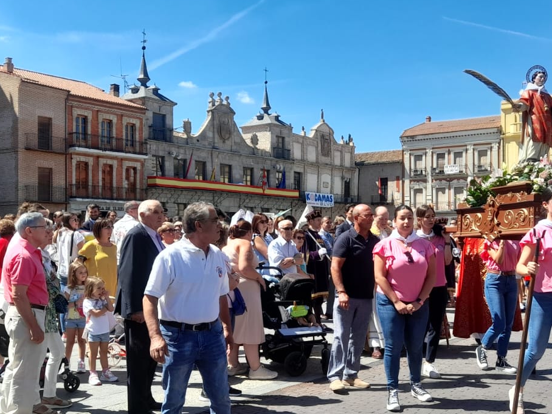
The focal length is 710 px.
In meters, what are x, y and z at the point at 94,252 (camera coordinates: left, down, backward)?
(2.29, 0.58, -9.14)

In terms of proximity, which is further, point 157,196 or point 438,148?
point 438,148

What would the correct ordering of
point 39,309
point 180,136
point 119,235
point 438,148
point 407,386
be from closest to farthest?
point 39,309 < point 407,386 < point 119,235 < point 180,136 < point 438,148

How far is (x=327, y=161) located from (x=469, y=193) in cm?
5738

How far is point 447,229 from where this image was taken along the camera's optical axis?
917cm

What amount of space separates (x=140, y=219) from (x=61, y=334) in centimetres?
177

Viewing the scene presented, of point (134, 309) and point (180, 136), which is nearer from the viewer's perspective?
point (134, 309)

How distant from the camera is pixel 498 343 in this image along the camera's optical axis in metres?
8.45

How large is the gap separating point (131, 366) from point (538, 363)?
16.7 ft

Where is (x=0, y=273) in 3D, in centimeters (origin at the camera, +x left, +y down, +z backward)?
(306, 74, -808)

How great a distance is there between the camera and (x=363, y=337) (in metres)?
7.54

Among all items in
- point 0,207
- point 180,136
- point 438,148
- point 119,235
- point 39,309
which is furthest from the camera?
point 438,148

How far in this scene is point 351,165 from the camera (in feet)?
225

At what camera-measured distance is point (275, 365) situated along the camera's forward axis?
28.8 ft

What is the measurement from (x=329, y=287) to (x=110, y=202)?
3939cm

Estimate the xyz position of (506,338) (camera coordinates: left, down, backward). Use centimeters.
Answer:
(-280, 160, -840)

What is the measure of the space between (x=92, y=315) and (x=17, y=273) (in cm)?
228

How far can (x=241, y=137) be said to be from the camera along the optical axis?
188 feet

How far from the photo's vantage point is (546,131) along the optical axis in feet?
30.0

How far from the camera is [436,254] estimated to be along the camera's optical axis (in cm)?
756

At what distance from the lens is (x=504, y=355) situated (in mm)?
8399

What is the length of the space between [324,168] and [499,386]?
58.2m

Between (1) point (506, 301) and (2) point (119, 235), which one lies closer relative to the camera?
(1) point (506, 301)
